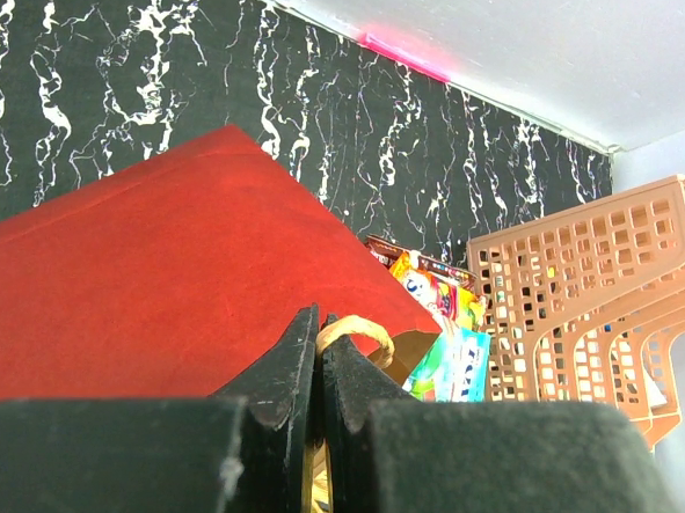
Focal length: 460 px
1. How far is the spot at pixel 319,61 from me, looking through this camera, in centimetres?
59.4 cm
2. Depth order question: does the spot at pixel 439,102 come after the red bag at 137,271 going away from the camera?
Yes
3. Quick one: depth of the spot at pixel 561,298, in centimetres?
53.0 cm
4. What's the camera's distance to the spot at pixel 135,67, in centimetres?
46.5 cm
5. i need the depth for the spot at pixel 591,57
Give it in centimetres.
69.6 cm
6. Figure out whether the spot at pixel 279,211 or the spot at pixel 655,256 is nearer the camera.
The spot at pixel 279,211
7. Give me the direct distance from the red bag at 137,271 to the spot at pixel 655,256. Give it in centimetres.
46.4 cm
